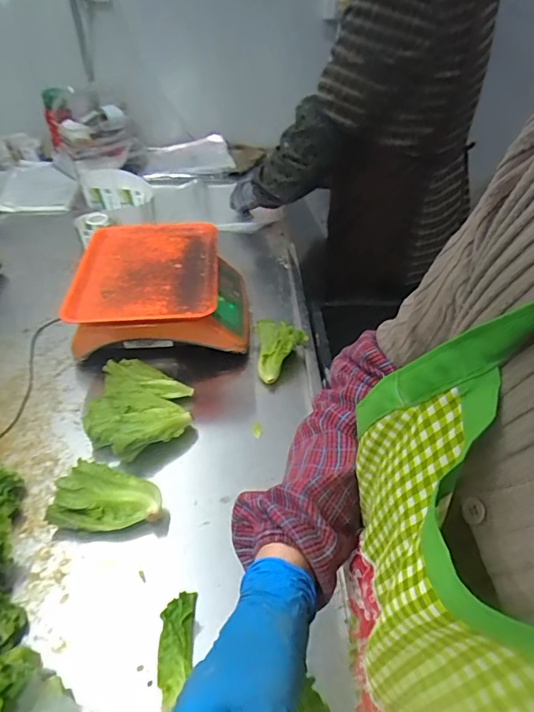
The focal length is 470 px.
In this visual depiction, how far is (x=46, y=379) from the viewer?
0.780 meters

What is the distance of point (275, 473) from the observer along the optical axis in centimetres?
64.1

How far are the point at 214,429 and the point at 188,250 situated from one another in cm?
35.1

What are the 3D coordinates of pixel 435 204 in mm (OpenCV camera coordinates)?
(353, -319, 981)

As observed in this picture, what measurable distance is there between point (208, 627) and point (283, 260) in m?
0.765

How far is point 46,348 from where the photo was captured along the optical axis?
846mm

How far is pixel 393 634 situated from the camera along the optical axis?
227 mm

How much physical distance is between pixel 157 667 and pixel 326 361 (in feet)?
1.536

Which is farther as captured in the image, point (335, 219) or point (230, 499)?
point (335, 219)

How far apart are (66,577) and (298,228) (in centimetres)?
129.1

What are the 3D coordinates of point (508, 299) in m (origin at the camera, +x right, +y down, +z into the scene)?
(0.125, -0.029, 0.242)

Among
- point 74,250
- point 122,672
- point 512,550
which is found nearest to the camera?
point 512,550

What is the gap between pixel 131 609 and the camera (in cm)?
52.0

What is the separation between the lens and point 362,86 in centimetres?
82.6

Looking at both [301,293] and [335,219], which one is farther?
[335,219]

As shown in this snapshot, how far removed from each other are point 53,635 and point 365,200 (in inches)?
34.89

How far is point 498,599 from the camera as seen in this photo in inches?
7.71

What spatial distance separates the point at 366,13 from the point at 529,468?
2.769 feet

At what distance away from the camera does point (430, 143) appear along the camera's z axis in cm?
90.2

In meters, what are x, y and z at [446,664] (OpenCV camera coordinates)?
(0.081, 0.139, 0.210)

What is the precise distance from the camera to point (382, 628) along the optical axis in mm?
233

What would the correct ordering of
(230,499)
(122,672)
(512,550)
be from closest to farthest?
(512,550) < (122,672) < (230,499)

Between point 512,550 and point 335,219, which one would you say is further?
point 335,219
